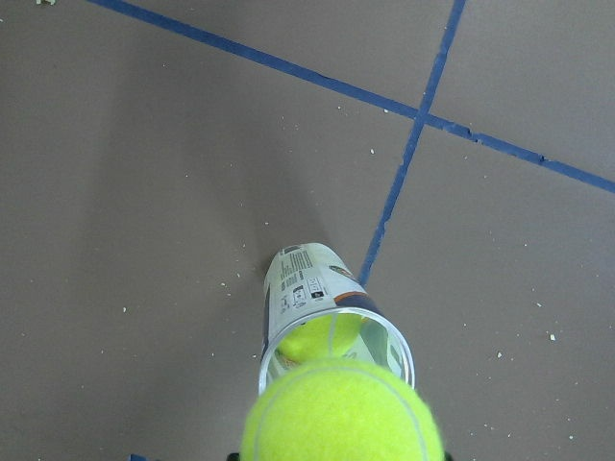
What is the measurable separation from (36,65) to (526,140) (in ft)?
1.43

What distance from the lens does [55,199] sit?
0.39 m

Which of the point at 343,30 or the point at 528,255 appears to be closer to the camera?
the point at 343,30

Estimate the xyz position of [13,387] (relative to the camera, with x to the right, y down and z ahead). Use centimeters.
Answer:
(-27.1, 14.2, 40.9)

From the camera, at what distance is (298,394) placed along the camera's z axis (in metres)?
0.14

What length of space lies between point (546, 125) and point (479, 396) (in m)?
0.27

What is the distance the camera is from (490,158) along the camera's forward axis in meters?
0.42

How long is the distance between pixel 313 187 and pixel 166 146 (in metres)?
0.13

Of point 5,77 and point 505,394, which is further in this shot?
point 505,394

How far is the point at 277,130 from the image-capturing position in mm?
396

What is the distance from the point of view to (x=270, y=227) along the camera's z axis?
1.338 ft

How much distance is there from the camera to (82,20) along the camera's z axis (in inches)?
14.58

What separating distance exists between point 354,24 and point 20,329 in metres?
0.40

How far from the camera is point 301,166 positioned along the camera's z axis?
40.2 cm

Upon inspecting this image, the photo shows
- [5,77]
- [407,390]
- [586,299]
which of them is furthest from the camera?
[586,299]

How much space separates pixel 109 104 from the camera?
0.38 m

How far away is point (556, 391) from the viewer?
1.508 feet

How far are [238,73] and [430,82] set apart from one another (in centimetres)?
17.1

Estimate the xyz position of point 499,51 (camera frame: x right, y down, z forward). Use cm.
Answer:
(17.3, -16.4, 40.3)

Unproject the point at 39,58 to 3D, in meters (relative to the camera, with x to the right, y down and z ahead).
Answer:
(-0.224, -0.146, 0.372)

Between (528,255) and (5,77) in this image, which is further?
(528,255)

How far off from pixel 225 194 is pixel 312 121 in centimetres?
10.2

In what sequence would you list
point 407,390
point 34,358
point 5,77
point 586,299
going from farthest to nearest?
point 586,299, point 34,358, point 5,77, point 407,390
